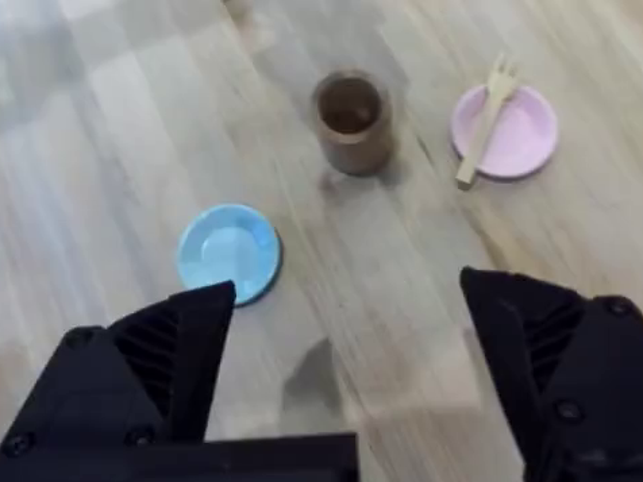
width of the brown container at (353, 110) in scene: 0.052 m
